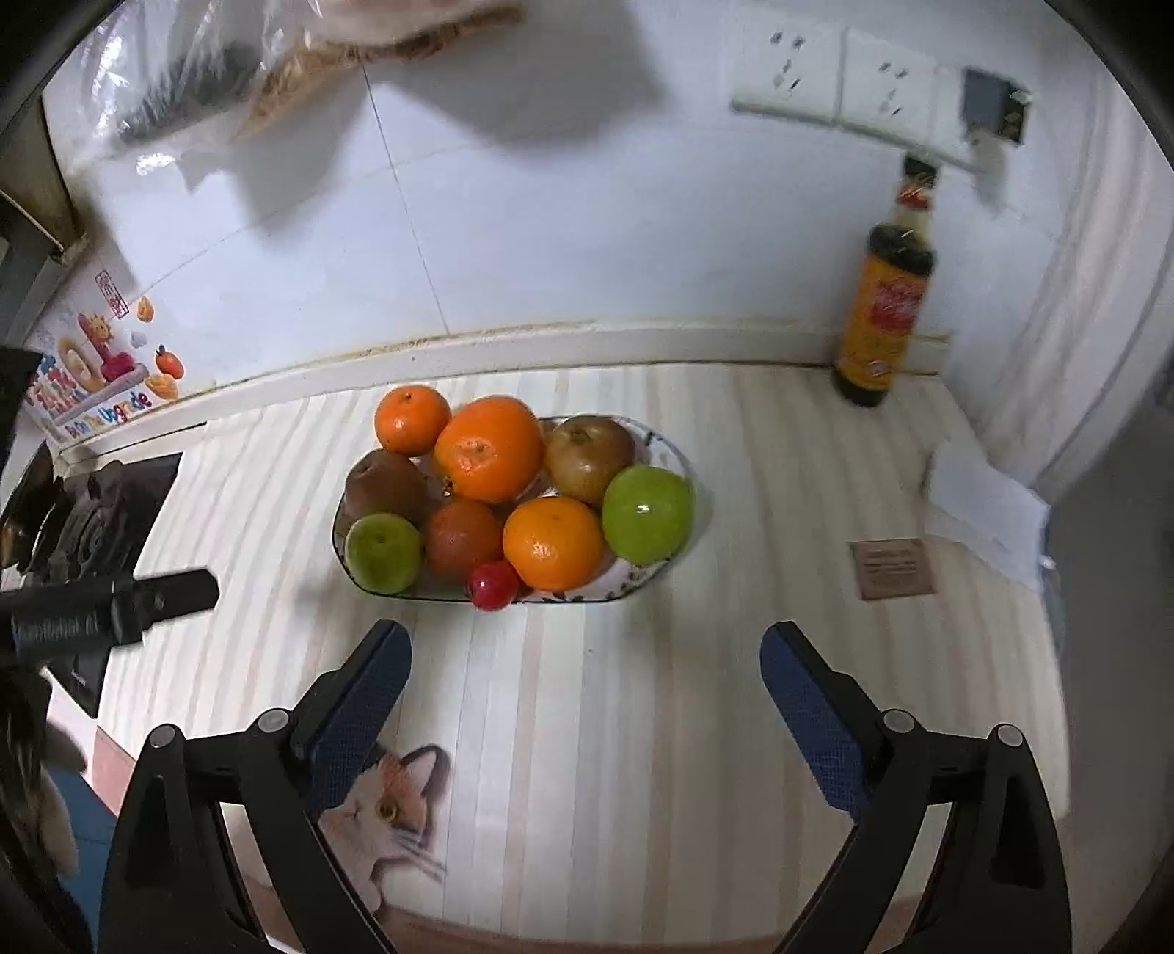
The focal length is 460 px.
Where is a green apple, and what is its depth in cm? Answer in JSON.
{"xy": [646, 501], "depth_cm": 26.1}
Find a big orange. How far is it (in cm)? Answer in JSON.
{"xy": [491, 445], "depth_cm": 29.2}
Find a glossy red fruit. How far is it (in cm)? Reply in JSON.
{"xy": [491, 588], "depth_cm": 25.8}
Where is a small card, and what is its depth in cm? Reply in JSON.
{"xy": [890, 568], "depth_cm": 28.4}
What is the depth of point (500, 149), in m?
0.267
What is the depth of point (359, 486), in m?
0.292
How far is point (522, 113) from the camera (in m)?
0.241
